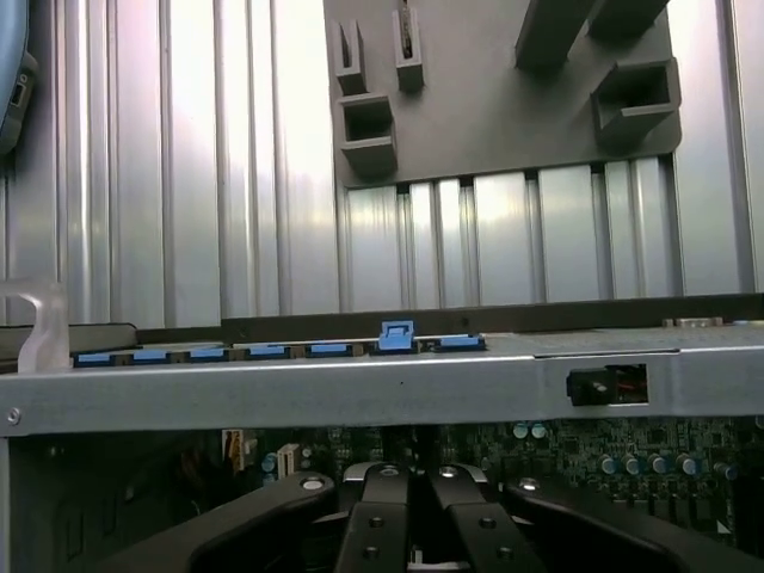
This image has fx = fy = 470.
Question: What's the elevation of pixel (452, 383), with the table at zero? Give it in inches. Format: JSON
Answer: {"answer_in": 6.6}

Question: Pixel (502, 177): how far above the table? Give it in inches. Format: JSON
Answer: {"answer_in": 0.0}

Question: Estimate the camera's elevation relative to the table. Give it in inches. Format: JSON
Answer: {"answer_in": 11.6}

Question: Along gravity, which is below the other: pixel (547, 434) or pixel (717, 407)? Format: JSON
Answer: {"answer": "pixel (547, 434)"}

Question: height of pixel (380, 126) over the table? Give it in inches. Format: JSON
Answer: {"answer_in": 0.8}

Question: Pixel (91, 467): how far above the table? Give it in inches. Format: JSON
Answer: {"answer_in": 5.1}

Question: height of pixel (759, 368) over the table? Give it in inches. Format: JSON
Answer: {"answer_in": 6.6}

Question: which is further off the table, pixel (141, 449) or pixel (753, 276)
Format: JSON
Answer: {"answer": "pixel (141, 449)"}

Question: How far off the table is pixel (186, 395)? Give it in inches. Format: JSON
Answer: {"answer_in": 6.6}

